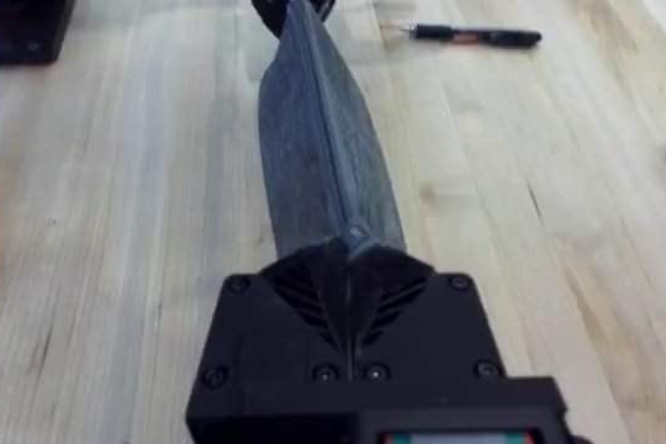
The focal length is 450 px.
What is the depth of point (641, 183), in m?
0.372
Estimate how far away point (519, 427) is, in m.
0.095
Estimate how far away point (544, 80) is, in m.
0.429
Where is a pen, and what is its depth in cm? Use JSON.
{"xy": [497, 37], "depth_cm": 44.5}
